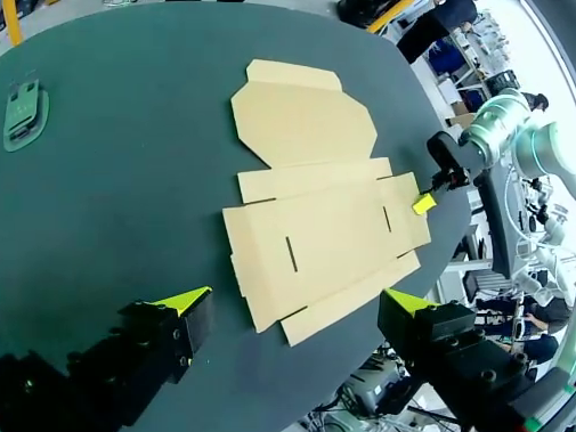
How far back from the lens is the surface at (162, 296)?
About 21.0cm
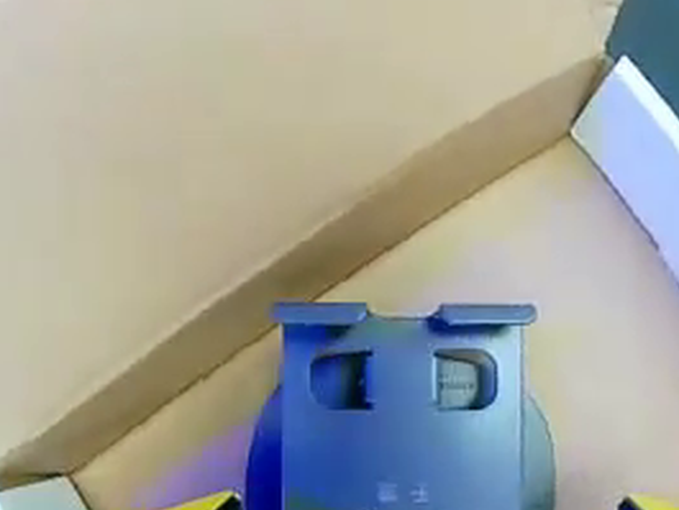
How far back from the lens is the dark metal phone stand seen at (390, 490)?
About 10.9cm
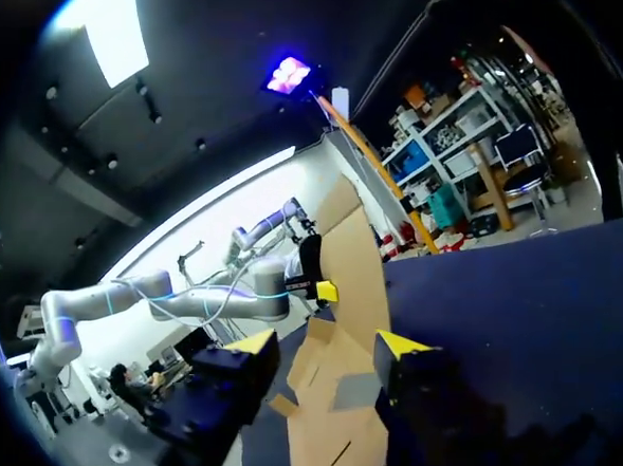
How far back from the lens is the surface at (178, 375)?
About 133.6cm
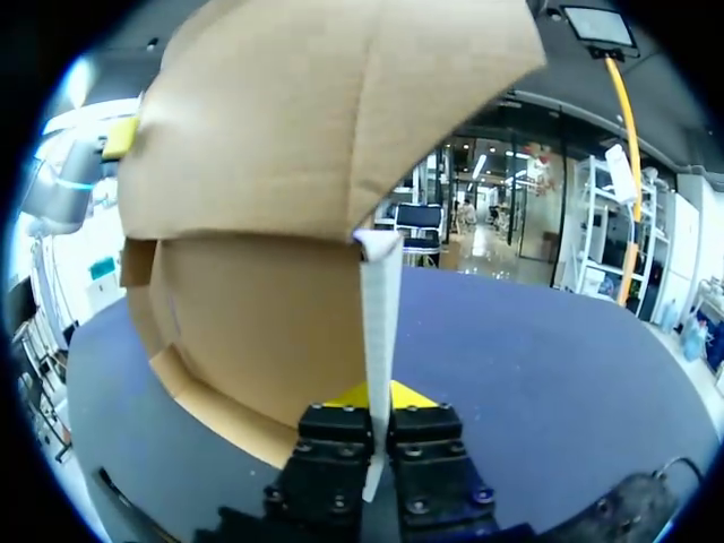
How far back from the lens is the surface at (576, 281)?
About 215.5cm
